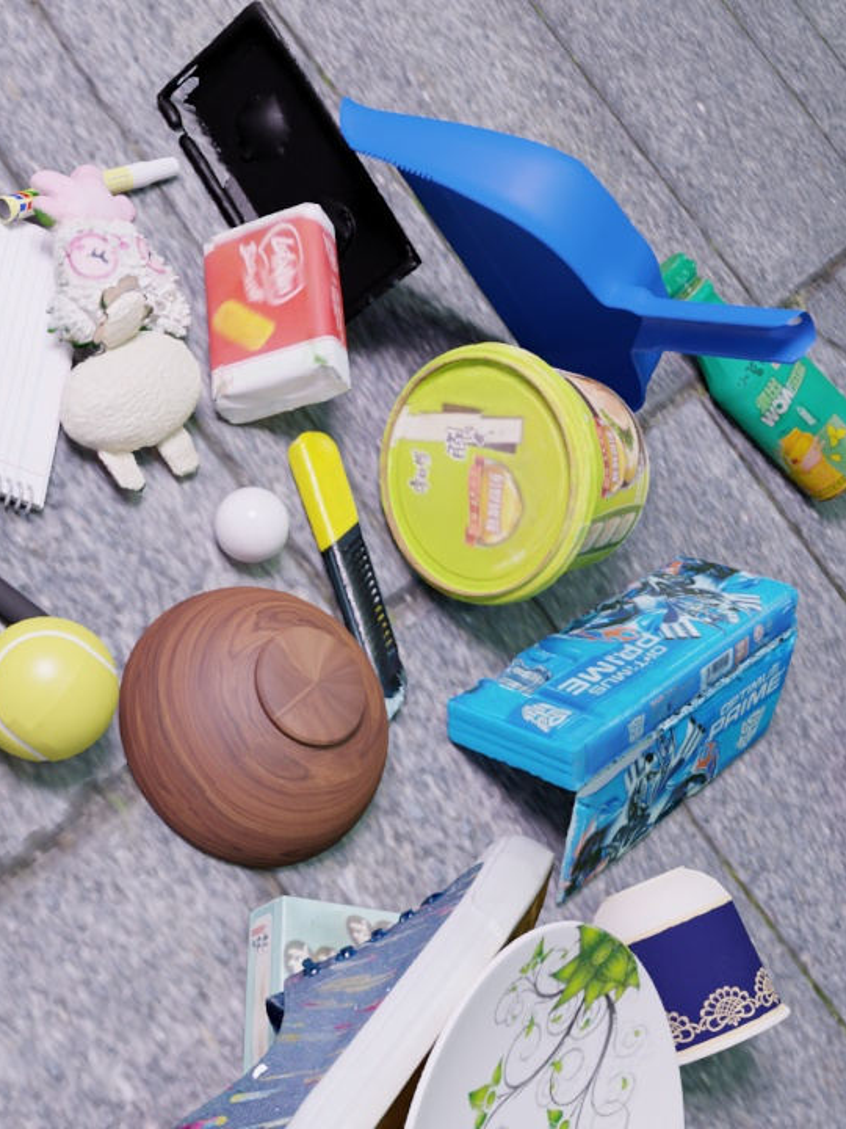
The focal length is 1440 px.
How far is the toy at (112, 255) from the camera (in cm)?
77.9
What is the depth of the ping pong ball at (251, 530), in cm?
76.8
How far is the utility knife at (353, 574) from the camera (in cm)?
80.4
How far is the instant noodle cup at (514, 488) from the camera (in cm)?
82.7
